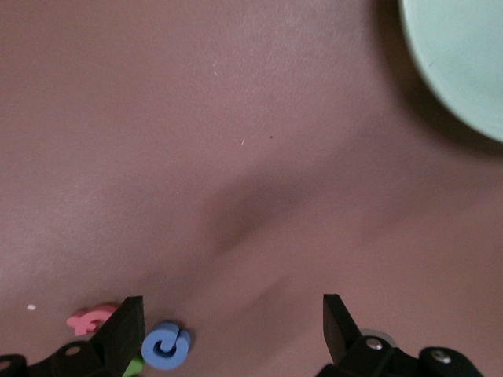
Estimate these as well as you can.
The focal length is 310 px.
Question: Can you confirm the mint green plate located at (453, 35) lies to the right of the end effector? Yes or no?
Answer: Yes.

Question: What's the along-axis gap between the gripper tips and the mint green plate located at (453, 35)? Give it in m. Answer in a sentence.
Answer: Looking down the gripper's axis, the fingertips are behind the mint green plate located at (453, 35) by 0.039m.

